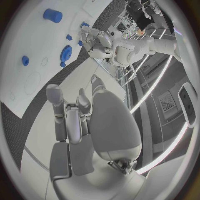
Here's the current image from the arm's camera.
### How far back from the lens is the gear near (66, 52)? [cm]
roughly 17.2 cm

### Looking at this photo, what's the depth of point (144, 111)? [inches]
roughly 80.7 in

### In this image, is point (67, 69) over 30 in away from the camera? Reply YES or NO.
NO

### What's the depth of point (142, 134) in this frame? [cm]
roughly 181.0 cm

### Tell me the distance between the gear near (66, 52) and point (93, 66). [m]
roughly 1.295 m

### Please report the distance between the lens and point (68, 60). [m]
roughly 0.253 m

